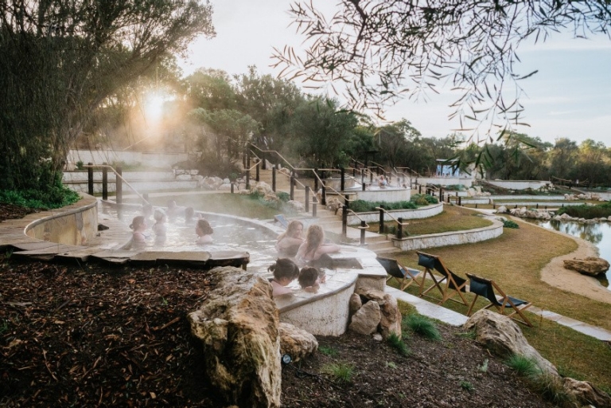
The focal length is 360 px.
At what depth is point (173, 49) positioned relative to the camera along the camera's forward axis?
1085cm

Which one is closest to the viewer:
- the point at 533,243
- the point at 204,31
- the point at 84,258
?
the point at 84,258

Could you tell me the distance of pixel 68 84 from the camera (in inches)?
124

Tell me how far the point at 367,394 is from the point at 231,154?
849 inches

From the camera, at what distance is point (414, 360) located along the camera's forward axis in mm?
3703

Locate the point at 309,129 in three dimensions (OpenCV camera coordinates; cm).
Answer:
(29, -497, 2422)

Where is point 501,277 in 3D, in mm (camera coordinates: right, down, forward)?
(5383, 2020, 9945)

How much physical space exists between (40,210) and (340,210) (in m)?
10.2

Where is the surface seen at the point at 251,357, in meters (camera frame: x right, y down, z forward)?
(-0.31, 0.88, 2.07)

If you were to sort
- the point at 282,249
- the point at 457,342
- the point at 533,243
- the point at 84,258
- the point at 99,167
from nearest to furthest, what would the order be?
the point at 84,258
the point at 457,342
the point at 282,249
the point at 533,243
the point at 99,167

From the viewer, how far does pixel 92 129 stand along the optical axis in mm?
3930

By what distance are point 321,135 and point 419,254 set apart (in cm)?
1662

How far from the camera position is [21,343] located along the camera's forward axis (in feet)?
7.04

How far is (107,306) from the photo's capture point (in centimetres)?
251

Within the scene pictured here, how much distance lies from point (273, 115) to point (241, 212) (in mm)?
15792

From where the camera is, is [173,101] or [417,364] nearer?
[417,364]

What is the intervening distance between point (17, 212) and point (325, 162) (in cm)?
2028

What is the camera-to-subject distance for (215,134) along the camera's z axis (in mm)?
22953

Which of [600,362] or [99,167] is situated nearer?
[600,362]

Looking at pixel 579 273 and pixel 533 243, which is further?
pixel 533 243

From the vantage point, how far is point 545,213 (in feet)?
87.7

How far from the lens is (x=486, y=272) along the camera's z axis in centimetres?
1049

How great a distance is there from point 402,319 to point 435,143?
5118 centimetres
